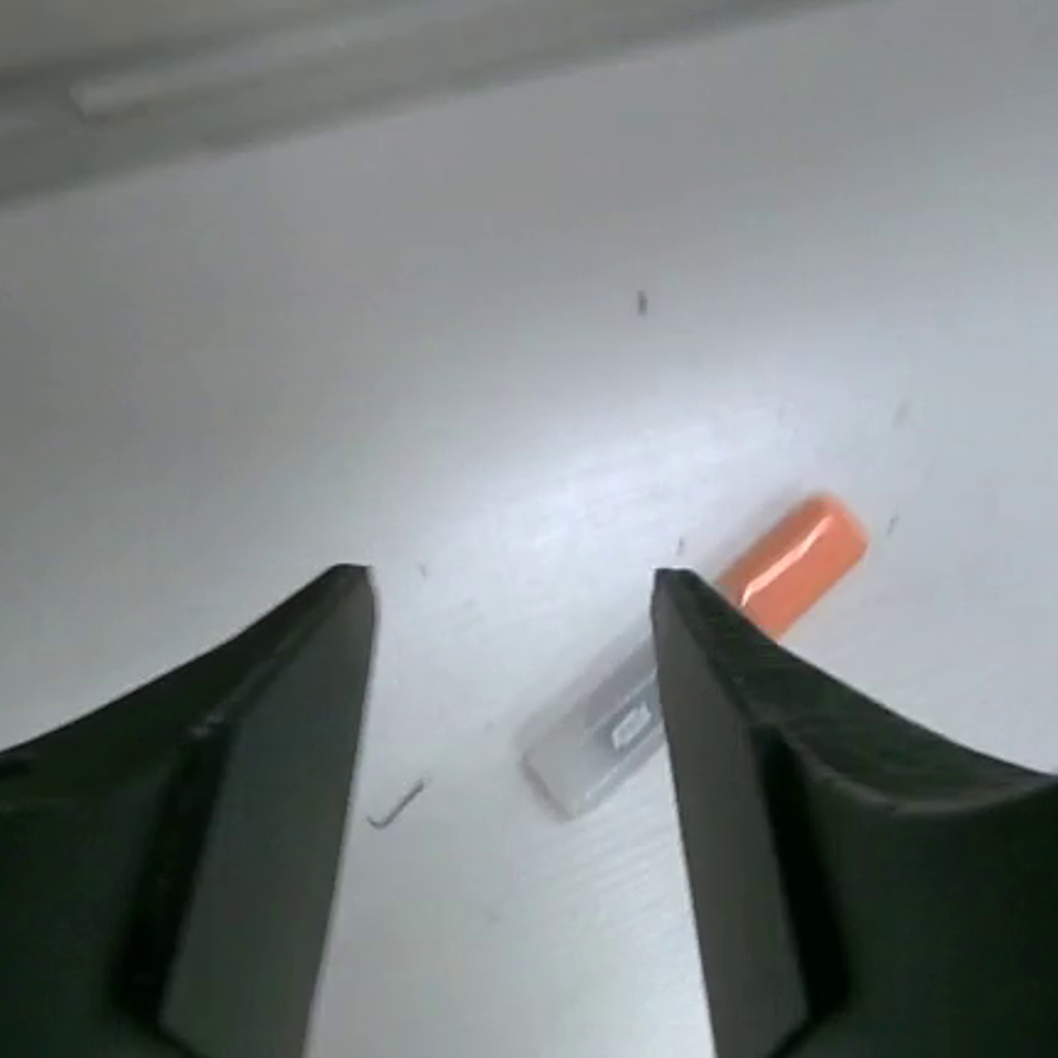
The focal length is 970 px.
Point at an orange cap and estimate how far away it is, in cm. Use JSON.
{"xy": [818, 542], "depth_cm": 27.5}
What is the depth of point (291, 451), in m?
0.277
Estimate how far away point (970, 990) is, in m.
0.046
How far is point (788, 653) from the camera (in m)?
0.105
